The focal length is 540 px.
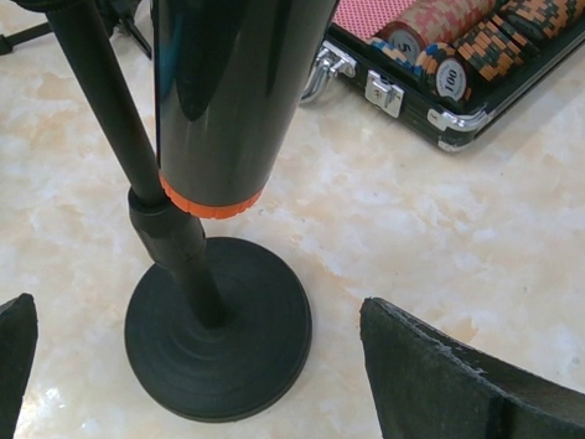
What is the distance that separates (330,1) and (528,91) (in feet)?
1.065

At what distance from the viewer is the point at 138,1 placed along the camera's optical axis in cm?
44.0

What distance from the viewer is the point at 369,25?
1.315 ft

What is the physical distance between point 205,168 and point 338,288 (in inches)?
8.31

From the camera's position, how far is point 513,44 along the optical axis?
368mm

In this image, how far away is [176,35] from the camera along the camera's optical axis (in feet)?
0.311

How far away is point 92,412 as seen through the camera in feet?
0.959

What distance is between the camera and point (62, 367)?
305 mm

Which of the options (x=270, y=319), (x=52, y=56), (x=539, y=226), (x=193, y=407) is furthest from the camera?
(x=52, y=56)

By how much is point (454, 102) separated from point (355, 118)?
7.1cm

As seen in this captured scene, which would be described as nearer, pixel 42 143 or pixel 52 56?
pixel 42 143

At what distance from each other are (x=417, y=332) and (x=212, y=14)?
0.250ft

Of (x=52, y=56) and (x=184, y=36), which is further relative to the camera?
(x=52, y=56)

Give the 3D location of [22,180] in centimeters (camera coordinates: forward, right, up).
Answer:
(37.5, -20.0, 2.9)

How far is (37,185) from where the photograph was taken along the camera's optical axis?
372mm

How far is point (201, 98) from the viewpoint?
0.346 feet

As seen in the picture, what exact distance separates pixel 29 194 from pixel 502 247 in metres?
0.317

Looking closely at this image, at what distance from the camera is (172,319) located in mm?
306

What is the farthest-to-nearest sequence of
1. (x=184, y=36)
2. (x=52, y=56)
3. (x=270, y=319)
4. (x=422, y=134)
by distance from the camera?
(x=52, y=56)
(x=422, y=134)
(x=270, y=319)
(x=184, y=36)

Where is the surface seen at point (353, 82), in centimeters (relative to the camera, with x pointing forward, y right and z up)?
(38.2, 4.0, 9.4)

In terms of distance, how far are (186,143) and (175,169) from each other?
0.051 ft

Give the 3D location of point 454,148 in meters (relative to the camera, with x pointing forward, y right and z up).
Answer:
(0.355, 0.099, 0.044)
